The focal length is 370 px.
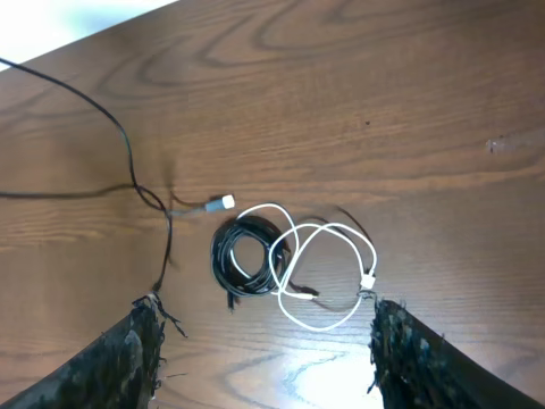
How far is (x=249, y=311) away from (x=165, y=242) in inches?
6.47

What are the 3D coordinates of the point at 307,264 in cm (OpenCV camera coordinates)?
(4.4, 7.6, 47.5)

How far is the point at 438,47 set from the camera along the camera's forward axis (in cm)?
43.4

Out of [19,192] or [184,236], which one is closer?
[184,236]

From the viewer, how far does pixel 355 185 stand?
45.9 centimetres

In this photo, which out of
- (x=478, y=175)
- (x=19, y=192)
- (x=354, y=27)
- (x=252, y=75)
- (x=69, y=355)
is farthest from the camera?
(x=19, y=192)

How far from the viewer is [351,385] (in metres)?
0.449

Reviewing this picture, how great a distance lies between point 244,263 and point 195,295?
0.301ft

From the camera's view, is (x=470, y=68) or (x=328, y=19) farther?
(x=328, y=19)

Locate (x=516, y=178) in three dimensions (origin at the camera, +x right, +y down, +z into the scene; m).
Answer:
(0.260, -0.027, 0.402)

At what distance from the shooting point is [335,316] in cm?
45.9

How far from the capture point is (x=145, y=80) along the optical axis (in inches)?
22.65

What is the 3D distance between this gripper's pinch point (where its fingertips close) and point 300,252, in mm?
385

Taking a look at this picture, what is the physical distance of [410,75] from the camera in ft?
1.454

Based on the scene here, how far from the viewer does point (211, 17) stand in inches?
21.24

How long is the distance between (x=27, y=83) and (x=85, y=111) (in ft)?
0.546

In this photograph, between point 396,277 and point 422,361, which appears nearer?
point 422,361

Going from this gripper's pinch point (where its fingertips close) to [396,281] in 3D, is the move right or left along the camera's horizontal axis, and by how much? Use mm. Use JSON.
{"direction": "right", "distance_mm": 149}

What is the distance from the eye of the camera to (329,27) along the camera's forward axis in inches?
18.85

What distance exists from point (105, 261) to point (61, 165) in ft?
0.639

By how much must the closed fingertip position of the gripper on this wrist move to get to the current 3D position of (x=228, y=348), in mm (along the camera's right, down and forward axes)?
(-56, 163, 411)

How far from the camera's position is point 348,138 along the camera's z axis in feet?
1.524

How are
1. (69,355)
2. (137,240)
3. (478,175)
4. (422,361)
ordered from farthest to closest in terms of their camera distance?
1. (69,355)
2. (137,240)
3. (478,175)
4. (422,361)

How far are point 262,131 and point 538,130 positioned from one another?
1.030 feet

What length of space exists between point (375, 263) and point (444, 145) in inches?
6.15

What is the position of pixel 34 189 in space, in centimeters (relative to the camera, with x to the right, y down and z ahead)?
(-43.4, -2.8, 65.0)

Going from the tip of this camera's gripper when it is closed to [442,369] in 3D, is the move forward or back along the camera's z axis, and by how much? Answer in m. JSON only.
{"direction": "back", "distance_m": 0.029}
